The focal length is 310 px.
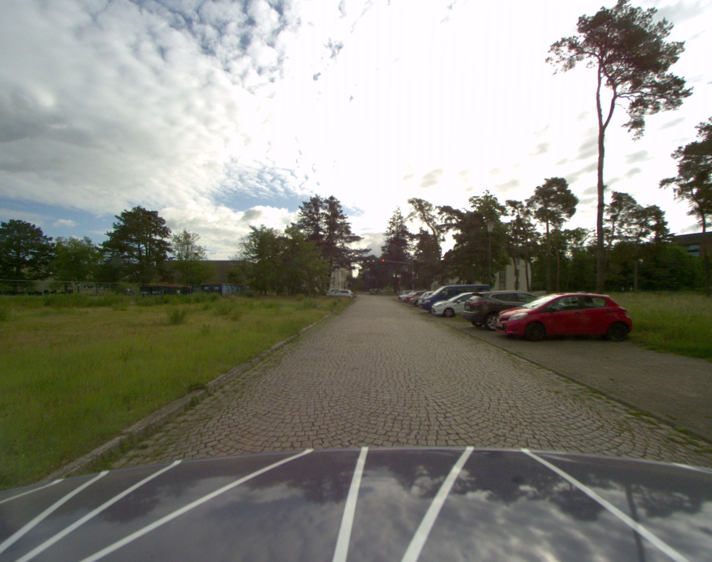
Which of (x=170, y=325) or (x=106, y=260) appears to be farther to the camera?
(x=106, y=260)

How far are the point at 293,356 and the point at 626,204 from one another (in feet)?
266

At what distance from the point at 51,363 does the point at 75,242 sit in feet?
278

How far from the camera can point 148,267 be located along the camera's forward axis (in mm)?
62501

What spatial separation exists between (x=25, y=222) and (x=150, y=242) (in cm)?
3432

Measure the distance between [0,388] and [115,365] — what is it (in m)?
1.62

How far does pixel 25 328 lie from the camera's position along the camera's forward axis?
12.3 meters

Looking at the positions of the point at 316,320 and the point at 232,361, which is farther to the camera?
the point at 316,320

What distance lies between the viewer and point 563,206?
4220cm

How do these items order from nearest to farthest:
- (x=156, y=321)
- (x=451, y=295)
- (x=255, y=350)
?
(x=255, y=350)
(x=156, y=321)
(x=451, y=295)

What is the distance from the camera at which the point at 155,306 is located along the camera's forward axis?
23110 millimetres

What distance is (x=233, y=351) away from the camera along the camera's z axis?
7156 mm

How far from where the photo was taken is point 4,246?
65970 millimetres

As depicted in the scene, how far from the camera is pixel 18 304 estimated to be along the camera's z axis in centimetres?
2113

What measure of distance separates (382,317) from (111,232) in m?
69.3

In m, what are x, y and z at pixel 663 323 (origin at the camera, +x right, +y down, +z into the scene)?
(10.63, 1.48, 10.35)

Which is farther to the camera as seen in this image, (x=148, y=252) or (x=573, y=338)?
(x=148, y=252)

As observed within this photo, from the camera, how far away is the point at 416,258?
78521mm

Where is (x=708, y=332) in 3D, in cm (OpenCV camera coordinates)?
(905, 133, 764)

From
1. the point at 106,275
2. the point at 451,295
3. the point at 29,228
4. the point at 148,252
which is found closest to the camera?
the point at 451,295

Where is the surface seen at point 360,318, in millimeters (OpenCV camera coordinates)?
(301, 2170, 17726)

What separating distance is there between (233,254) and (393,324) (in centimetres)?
3332

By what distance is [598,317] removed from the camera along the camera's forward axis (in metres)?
9.20
